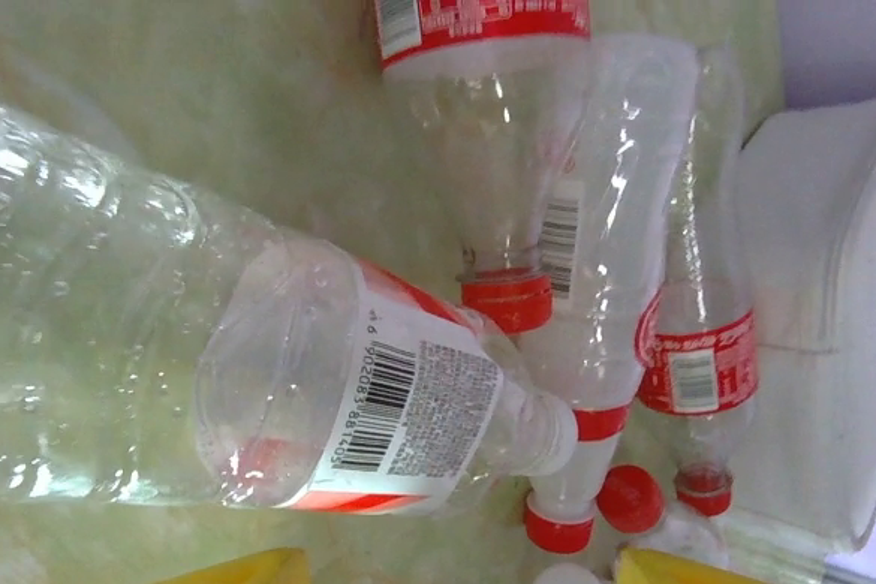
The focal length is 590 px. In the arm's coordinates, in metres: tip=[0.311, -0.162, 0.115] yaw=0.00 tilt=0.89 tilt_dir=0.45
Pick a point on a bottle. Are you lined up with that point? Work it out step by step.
Bottle: at (210, 381)
Where the gripper would land, going straight down: (328, 483)
Gap right in the picture: about -0.022 m
Gap up in the picture: about 0.024 m
Picture right, in the arm's axes = (cos(yaw), sin(yaw)) = (cos(0.00), sin(0.00)) = (1.000, 0.000)
Picture up, in the arm's axes = (-sin(yaw), cos(yaw)) = (0.000, 1.000)
Move = gap right * picture right + gap up * picture up = -0.022 * (1.000, 0.000) + 0.024 * (0.000, 1.000) = (-0.022, 0.024) m
New position = tip + move = (0.311, -0.162) + (-0.022, 0.024) = (0.289, -0.138) m
Length of the move = sqrt((-0.022)^2 + 0.024^2) = 0.033 m
Lined up (within 0.02 m)? 0.033 >= 0.02, so no
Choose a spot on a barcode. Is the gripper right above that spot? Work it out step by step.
Barcode: at (400, 30)
Where the gripper would land, going straight down: (328, 483)
Gap right in the picture: about 0.045 m
Gap up in the picture: about 0.105 m
Picture right, in the arm's axes = (cos(yaw), sin(yaw)) = (cos(0.00), sin(0.00)) = (1.000, 0.000)
Picture up, in the arm's axes = (-sin(yaw), cos(yaw)) = (0.000, 1.000)
Move = gap right * picture right + gap up * picture up = 0.045 * (1.000, 0.000) + 0.105 * (0.000, 1.000) = (0.045, 0.105) m
New position = tip + move = (0.311, -0.162) + (0.045, 0.105) = (0.356, -0.057) m
Length of the move = sqrt(0.045^2 + 0.105^2) = 0.114 m
Lined up (within 0.02 m)? 0.114 >= 0.02, so no
